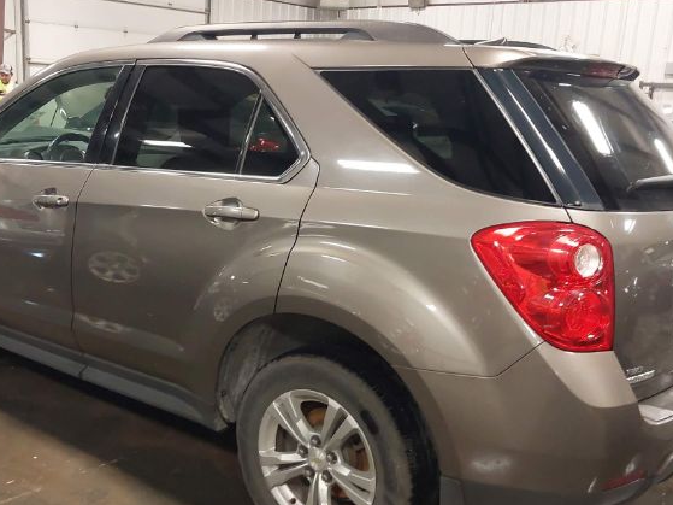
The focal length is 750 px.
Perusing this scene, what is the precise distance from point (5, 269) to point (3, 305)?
0.58 ft

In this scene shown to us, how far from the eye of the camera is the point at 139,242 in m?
2.59

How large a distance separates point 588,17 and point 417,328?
35.6 feet

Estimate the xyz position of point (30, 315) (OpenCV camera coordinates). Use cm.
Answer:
(-129, 26, 306)

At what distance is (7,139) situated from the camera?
3253 mm

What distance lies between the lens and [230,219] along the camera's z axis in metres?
2.35

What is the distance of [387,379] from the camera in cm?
211

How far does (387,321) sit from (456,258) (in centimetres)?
24

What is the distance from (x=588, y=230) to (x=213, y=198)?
1.15 m

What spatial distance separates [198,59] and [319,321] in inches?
42.2

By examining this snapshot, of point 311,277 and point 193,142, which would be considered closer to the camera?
point 311,277

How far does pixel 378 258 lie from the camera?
205cm

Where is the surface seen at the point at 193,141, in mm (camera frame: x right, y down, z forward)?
(-498, -384, 2597)

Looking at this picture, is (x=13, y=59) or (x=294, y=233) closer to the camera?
(x=294, y=233)

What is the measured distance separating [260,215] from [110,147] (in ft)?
2.80

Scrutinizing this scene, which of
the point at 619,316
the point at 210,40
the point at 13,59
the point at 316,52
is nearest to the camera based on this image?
the point at 619,316

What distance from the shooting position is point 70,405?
3397 millimetres

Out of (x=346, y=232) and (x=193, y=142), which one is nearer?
(x=346, y=232)

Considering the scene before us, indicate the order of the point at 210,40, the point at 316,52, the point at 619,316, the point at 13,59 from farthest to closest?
1. the point at 13,59
2. the point at 210,40
3. the point at 316,52
4. the point at 619,316

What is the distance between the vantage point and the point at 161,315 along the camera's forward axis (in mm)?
2566

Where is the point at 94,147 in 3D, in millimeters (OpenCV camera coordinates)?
(-930, -403, 2845)

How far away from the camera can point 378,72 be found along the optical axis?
226cm

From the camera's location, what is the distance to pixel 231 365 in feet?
8.14
